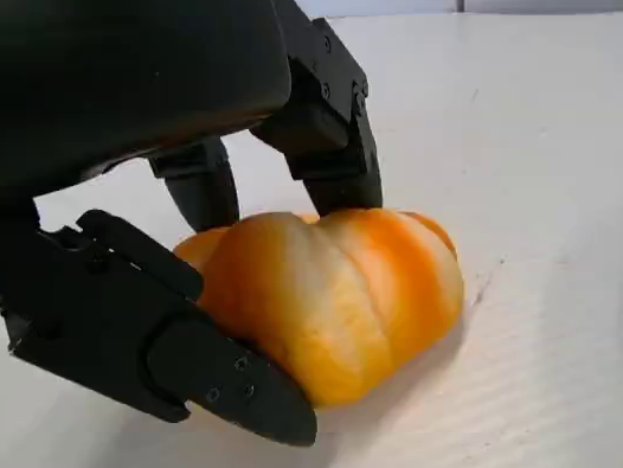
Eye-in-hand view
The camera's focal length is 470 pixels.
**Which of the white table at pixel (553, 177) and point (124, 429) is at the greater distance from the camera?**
The white table at pixel (553, 177)

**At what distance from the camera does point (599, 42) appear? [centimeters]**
32.6 cm

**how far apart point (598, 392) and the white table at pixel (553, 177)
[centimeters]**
11.5 cm

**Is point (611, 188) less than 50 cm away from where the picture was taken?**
Yes

